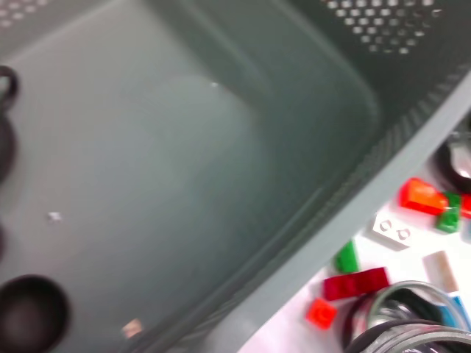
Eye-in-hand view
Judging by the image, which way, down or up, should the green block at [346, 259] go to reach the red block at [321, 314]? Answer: Down.
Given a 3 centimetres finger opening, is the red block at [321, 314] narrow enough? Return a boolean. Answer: True
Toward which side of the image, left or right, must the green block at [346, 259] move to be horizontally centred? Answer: Left.
